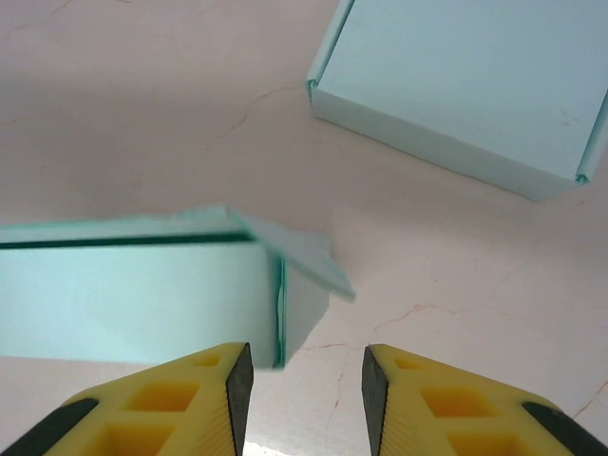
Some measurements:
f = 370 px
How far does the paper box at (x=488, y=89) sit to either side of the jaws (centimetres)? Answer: right 9
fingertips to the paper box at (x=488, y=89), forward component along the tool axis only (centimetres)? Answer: 14
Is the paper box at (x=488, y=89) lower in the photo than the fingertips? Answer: no
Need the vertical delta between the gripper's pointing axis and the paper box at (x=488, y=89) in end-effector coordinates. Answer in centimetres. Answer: up 5
